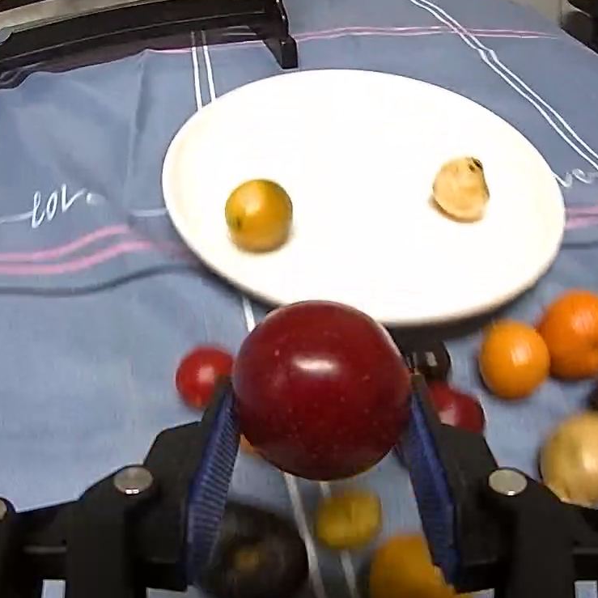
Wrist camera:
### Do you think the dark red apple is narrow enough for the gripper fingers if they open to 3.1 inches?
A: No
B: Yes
B

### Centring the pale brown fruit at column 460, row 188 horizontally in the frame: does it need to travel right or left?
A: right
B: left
B

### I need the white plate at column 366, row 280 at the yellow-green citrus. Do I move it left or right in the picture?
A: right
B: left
B

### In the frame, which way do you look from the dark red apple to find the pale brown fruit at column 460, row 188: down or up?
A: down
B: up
B

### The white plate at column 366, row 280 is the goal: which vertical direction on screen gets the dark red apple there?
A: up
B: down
A

